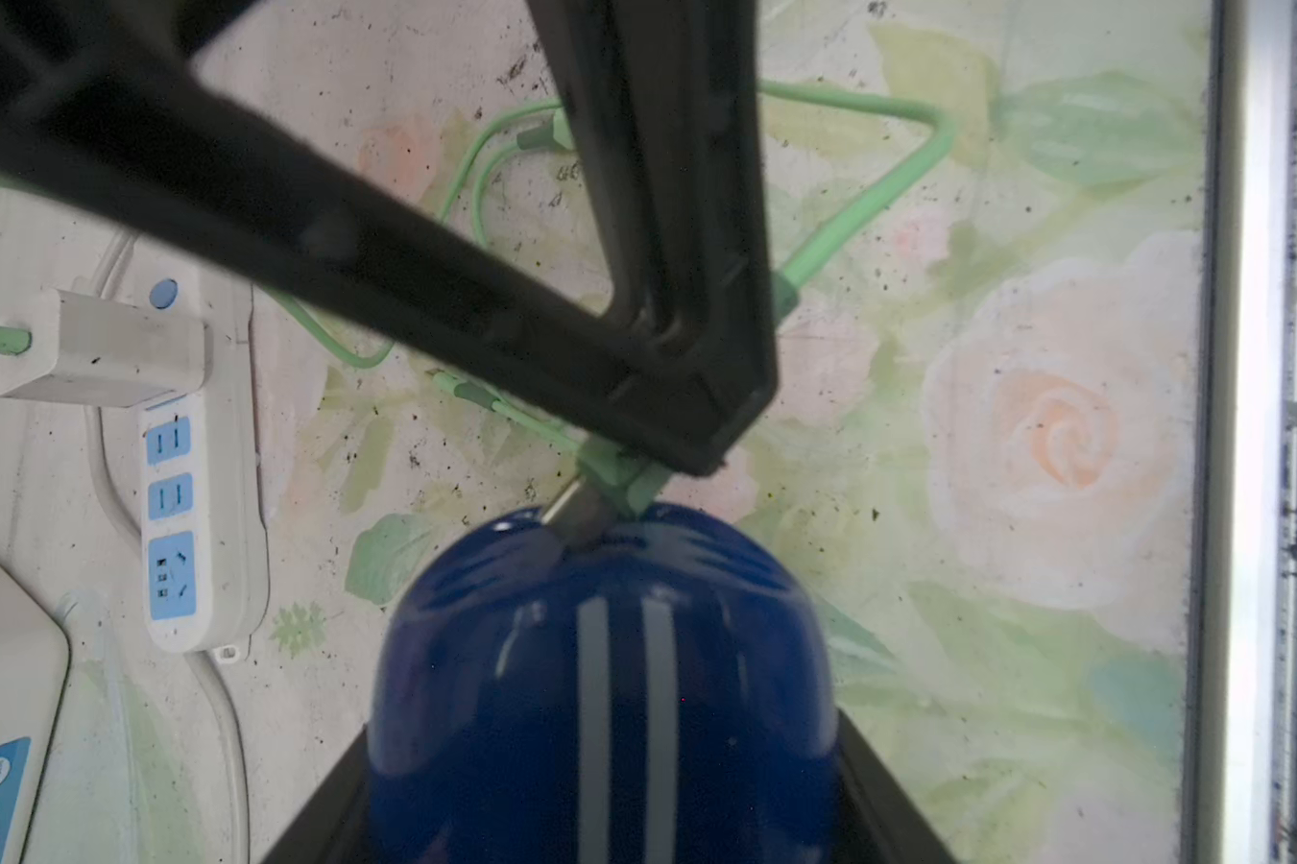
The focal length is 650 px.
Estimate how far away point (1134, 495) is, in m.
0.16
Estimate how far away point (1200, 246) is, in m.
0.16
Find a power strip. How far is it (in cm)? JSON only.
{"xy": [200, 470], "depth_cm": 28.6}
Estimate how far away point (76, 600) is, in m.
0.37
